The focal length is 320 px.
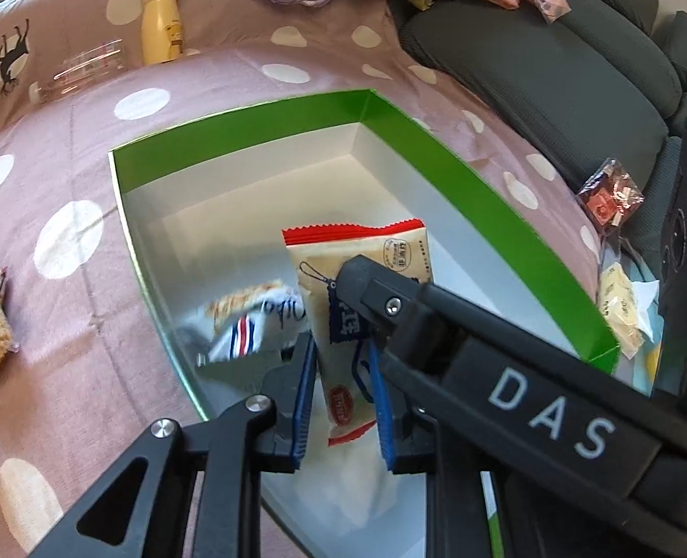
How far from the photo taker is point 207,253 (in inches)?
7.45

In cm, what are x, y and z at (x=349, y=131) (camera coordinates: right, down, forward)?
(0.5, -12.3, 24.3)

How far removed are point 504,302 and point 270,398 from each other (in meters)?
0.192

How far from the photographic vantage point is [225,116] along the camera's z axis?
172 mm

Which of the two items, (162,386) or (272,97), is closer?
(162,386)

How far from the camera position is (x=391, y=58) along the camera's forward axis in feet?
1.745

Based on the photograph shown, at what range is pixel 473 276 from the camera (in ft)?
0.743

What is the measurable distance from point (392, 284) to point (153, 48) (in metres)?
0.489

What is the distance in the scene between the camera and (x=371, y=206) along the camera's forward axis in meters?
0.244

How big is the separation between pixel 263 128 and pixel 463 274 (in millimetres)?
182

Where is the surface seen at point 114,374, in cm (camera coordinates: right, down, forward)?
(-12.7, 5.4, 13.5)

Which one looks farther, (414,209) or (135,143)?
(414,209)

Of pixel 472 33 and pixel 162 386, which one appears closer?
pixel 162 386

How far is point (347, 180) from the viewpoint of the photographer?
0.824 ft

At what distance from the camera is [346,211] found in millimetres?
235

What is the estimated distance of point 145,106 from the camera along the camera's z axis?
254mm

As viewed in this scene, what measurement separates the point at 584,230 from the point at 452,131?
0.279m

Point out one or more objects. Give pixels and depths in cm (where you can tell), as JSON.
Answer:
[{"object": "blue-white packet", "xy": [251, 325], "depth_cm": 13.5}, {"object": "green box", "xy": [471, 187], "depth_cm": 19.8}, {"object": "dotted cloth", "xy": [62, 238]}]
